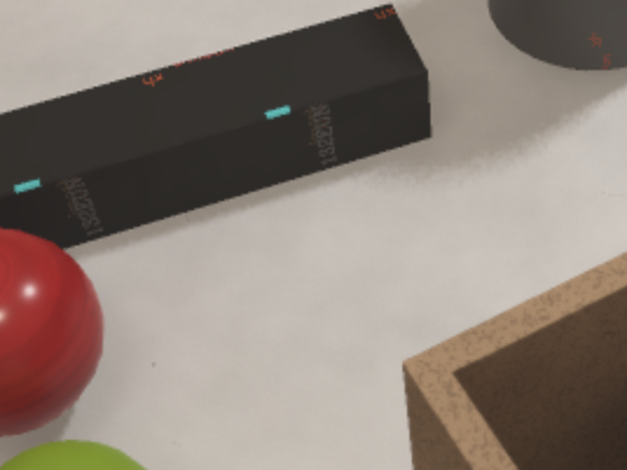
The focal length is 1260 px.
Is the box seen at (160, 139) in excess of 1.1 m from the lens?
No
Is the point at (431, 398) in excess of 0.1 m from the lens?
Yes
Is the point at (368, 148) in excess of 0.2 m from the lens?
Yes
